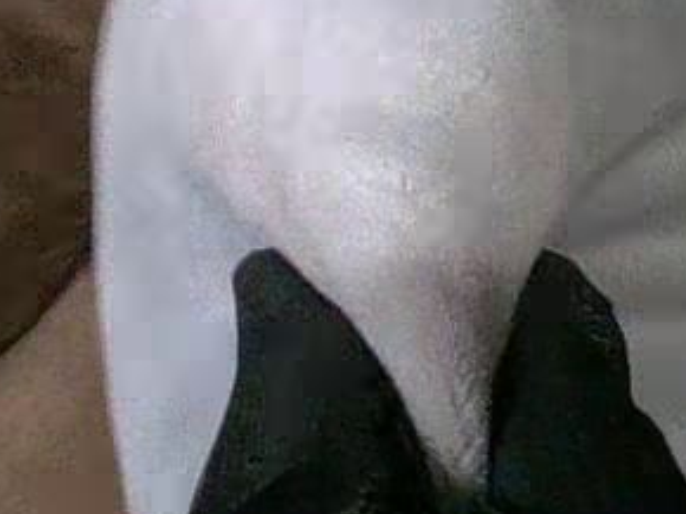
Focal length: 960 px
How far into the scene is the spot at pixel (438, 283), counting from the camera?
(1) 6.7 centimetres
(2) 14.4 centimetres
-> (1)
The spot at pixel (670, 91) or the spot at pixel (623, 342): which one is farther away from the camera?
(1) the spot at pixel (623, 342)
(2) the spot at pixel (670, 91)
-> (2)
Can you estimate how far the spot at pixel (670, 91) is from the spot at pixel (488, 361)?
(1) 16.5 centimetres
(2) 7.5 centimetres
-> (2)
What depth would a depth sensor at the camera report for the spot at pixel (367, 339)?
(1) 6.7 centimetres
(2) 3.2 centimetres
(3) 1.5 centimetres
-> (1)
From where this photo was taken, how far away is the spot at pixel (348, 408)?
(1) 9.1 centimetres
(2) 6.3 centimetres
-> (2)
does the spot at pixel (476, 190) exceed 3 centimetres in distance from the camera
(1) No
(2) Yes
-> (2)
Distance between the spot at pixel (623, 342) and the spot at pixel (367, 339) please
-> 1.9 centimetres
